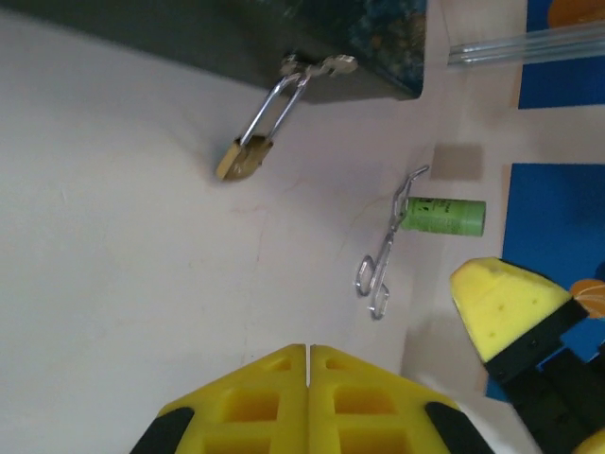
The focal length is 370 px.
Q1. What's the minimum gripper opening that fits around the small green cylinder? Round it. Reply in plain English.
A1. A gripper closing on the small green cylinder needs an opening of about 2 inches.

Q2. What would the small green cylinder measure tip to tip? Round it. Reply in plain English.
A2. At its longest, the small green cylinder measures roughly 4 inches.

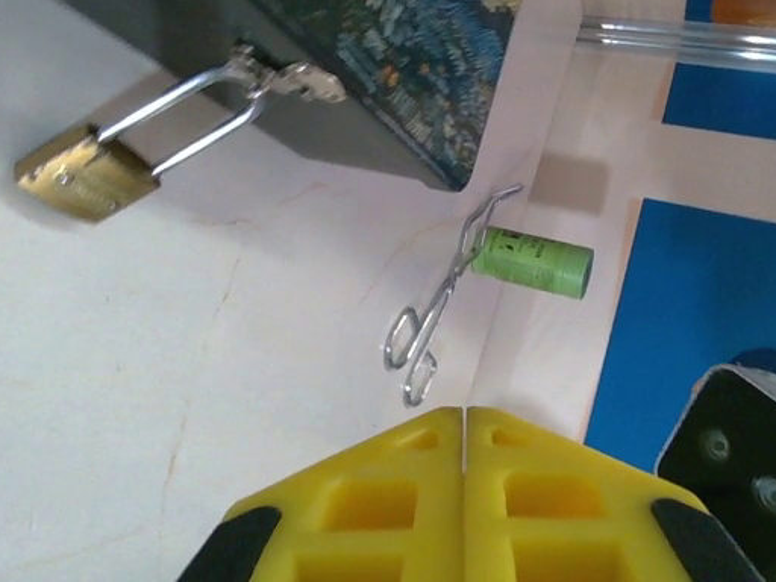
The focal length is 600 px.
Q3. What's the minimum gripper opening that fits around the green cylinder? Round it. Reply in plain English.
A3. A gripper closing on the green cylinder needs an opening of about 2 inches.

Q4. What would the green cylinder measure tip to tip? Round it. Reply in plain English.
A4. At its longest, the green cylinder measures roughly 4 inches.

